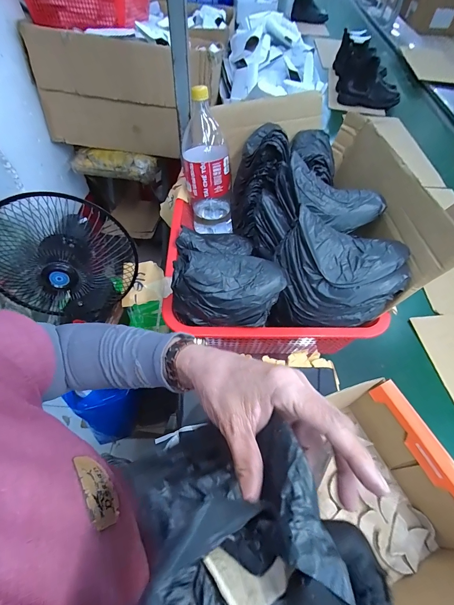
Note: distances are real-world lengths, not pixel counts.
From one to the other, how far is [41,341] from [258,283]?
265mm

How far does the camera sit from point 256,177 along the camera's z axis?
55.9 cm

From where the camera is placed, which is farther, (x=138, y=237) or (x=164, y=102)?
(x=138, y=237)

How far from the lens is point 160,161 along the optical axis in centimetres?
118.8

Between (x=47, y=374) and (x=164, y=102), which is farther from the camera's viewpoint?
(x=164, y=102)

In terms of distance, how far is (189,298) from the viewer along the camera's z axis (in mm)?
420

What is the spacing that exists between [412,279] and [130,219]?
1266 millimetres

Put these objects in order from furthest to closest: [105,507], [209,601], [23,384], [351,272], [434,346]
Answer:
[434,346], [351,272], [23,384], [105,507], [209,601]

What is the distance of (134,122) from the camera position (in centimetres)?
102.8

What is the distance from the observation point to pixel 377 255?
425 mm

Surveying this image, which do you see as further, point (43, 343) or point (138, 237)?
point (138, 237)

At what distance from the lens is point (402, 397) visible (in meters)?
0.371

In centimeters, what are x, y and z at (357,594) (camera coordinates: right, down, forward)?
(7.1, 15.8, 16.2)

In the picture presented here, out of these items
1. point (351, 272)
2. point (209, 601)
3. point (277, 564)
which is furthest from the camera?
point (351, 272)

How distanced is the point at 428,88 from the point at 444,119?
26.6 cm

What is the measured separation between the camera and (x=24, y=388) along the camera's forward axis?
23.6 centimetres

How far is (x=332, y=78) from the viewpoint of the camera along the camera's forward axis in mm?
1679

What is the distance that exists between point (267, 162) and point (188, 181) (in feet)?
0.580

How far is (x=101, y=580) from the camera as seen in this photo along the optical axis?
6.98 inches

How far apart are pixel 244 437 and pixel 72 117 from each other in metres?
1.231

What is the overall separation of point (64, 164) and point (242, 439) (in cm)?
139.8

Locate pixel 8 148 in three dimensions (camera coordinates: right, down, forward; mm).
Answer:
(-779, -550, 1069)

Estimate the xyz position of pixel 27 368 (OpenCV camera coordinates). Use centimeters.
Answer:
(-16.9, 5.6, 25.4)
